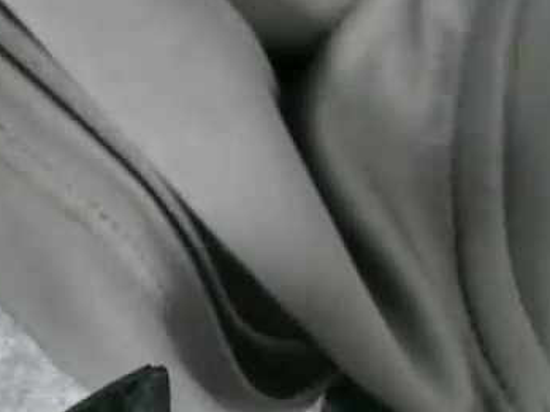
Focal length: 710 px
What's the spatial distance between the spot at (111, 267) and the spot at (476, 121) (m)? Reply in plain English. Straight line: 0.070 m.
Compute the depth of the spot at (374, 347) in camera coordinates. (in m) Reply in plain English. It's about 0.120 m away.
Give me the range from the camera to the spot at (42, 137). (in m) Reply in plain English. It's about 0.127 m away.
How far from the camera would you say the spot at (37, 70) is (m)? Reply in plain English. About 0.122 m.
